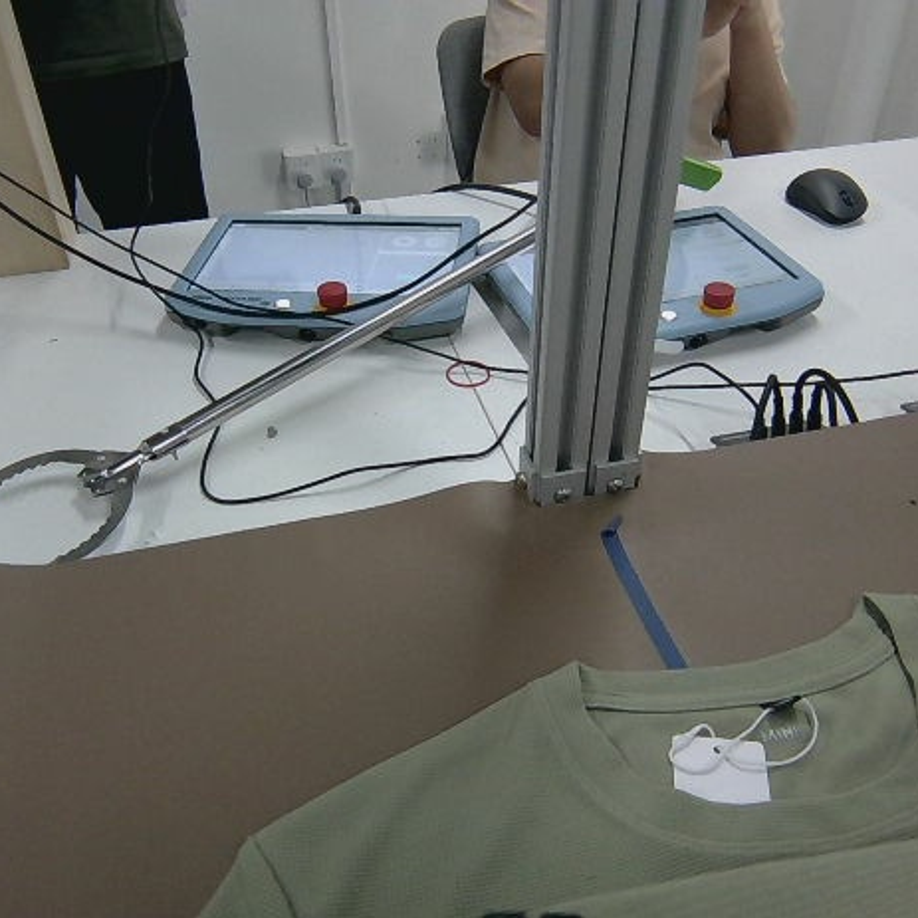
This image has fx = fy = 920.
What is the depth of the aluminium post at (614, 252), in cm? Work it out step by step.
True span ~ 6.6 cm
Edges: (539, 247), (669, 256)
Span in pixels = sqrt((669 - 539)**2 + (256 - 247)**2) = 130 px
Depth = focal length * true span / span in pixels = 920 * 6.6 / 130 = 46.7 cm
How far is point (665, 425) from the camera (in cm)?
77.9
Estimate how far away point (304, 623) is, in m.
0.47
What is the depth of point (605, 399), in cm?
50.1
